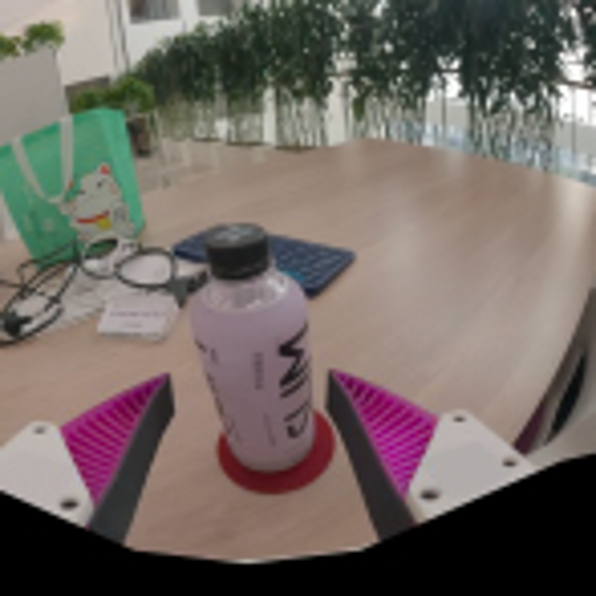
Q1. how far apart the table at (443, 237) and the red coaster at (281, 480)
Tell me briefly.
A1. ~45 cm

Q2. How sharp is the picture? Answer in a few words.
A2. Somewhat blurry and low resolution

Q3. I wonder if the red coaster at (281, 480) is further away from the camera than the table at (443, 237). Write 1 for yes and 0 for no.
A3. 0

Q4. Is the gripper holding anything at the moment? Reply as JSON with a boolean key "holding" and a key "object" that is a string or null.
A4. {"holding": false, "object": null}

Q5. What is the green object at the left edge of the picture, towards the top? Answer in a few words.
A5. A bag with a cat picture

